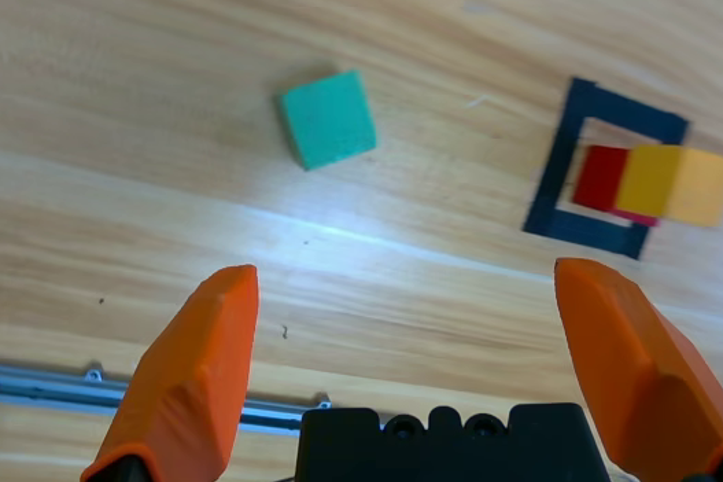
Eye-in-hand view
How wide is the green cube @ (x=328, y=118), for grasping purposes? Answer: 4.0 cm
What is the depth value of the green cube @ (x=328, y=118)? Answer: 26.6 cm
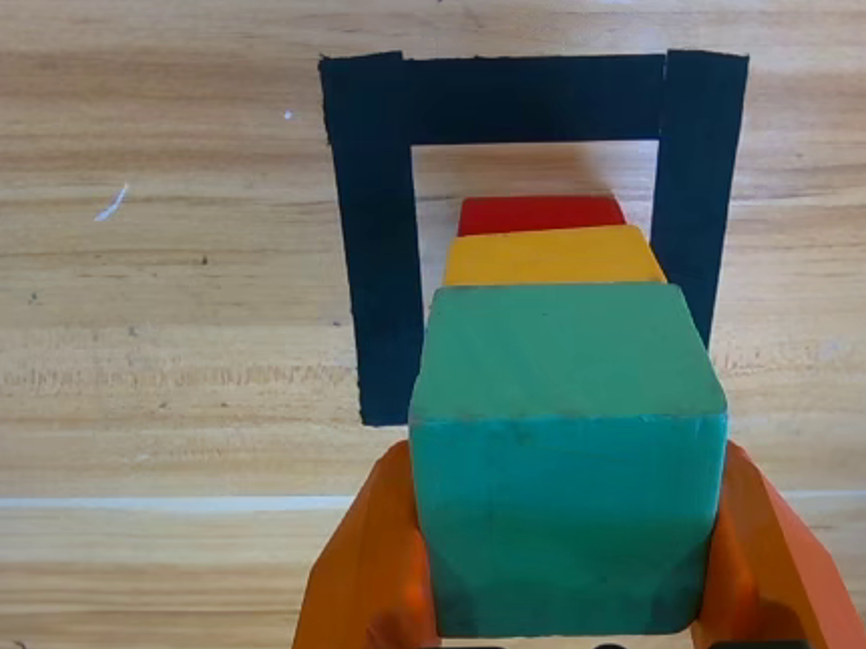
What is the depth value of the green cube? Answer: 9.8 cm
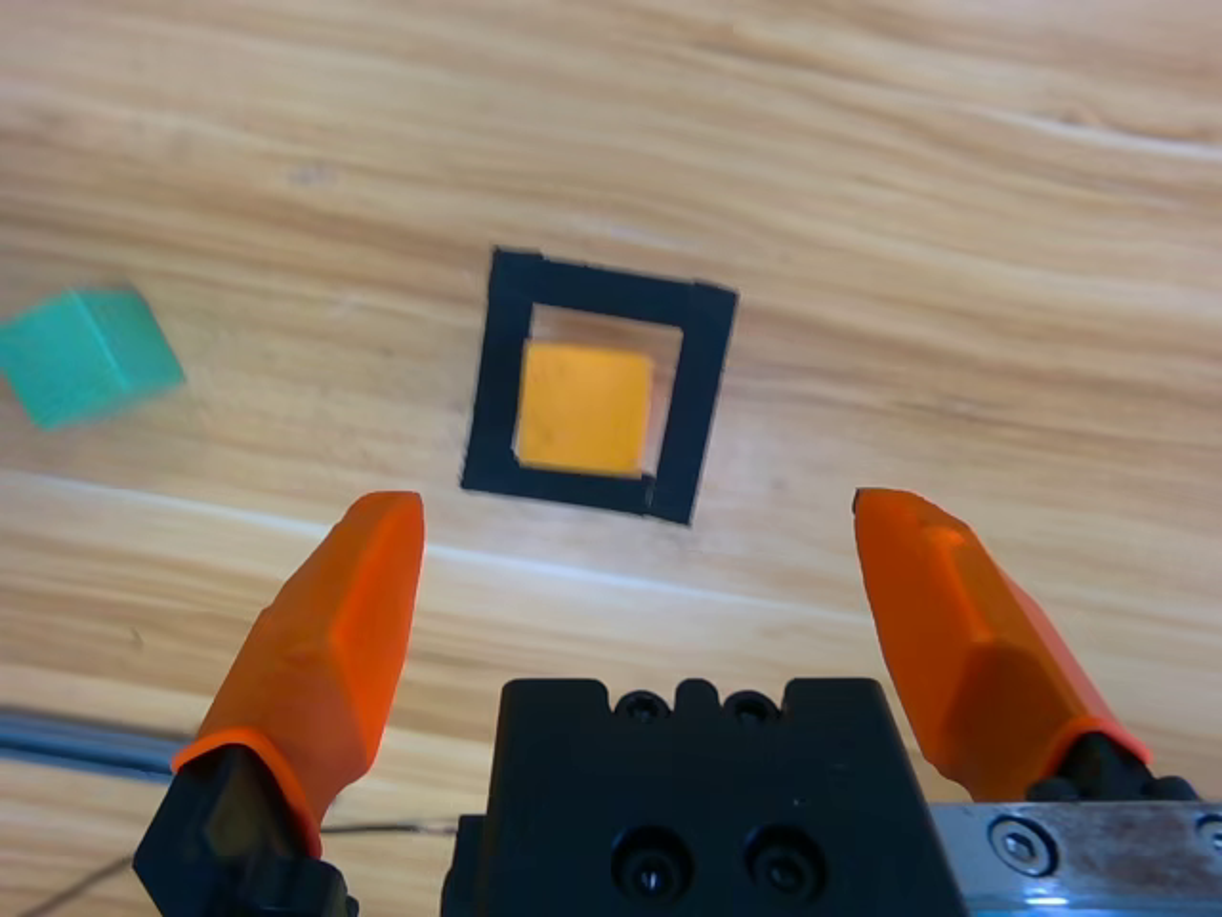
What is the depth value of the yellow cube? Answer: 23.9 cm
